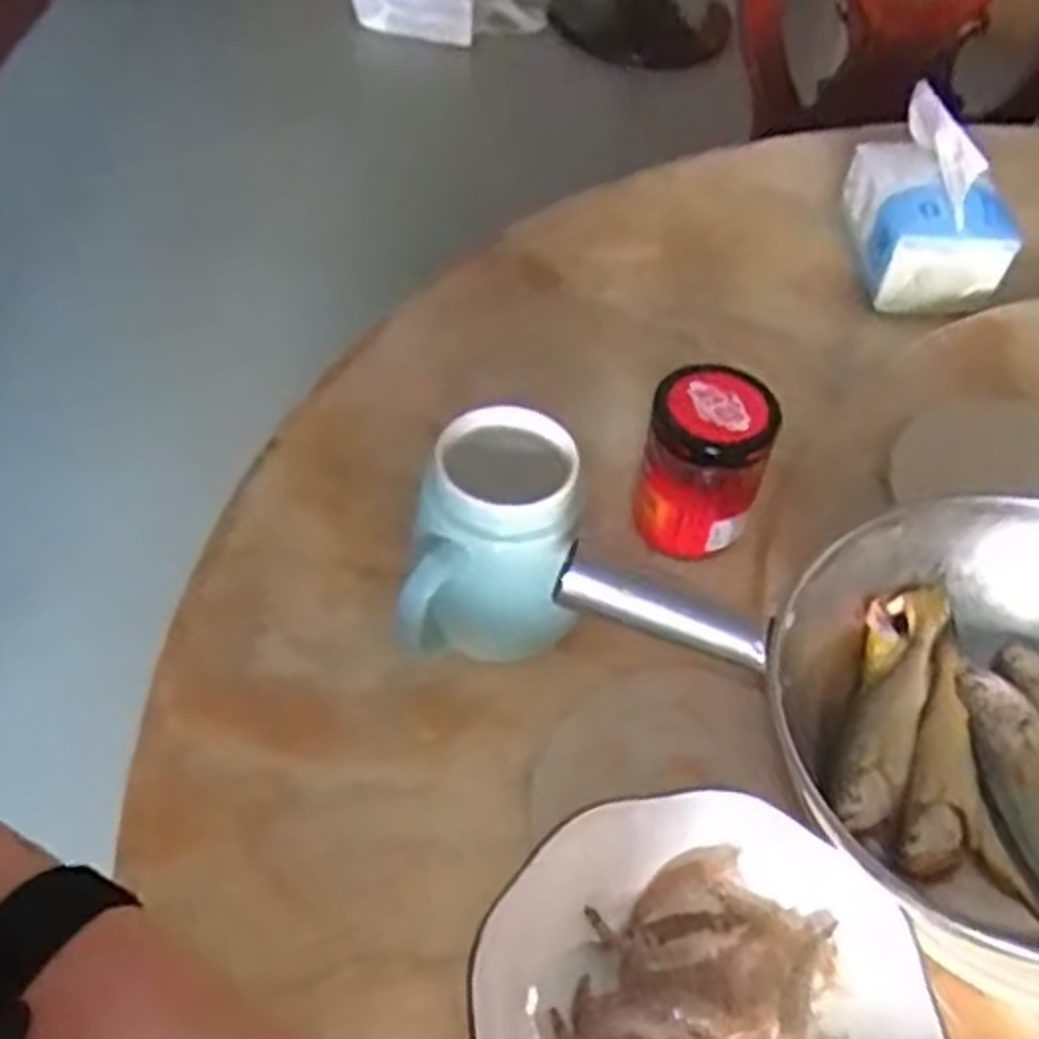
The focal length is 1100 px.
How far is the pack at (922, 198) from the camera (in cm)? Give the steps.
Opposite edges: (913, 90), (1004, 278)
Real span ≈ 14.4 cm
Span in pixels = √((1004 - 913)² + (278 - 90)²) = 209 px
Distance = focal length × real span / span in pixels = 1100 × 14.4 / 209 = 75.8 cm
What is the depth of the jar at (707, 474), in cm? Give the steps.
Opposite edges: (731, 367), (668, 557)
Real span ≈ 11.1 cm
Span in pixels = √((731 - 668)² + (557 - 367)²) = 200 px
Distance = focal length × real span / span in pixels = 1100 × 11.1 / 200 = 61.0 cm
